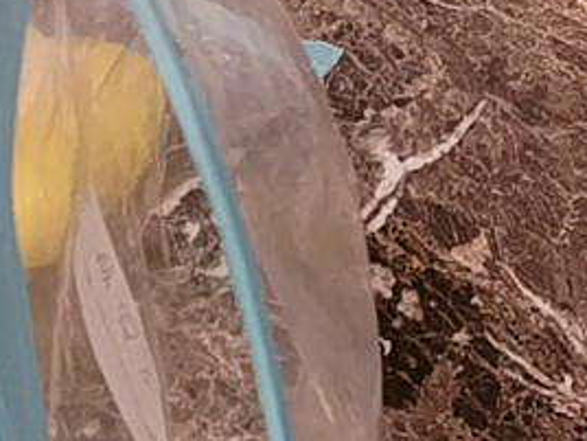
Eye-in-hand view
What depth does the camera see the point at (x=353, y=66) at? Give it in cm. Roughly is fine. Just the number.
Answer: 28
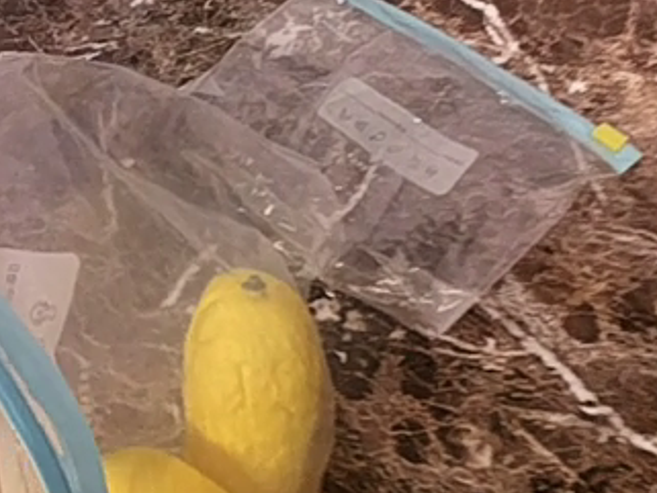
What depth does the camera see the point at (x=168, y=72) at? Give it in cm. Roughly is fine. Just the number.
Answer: 39
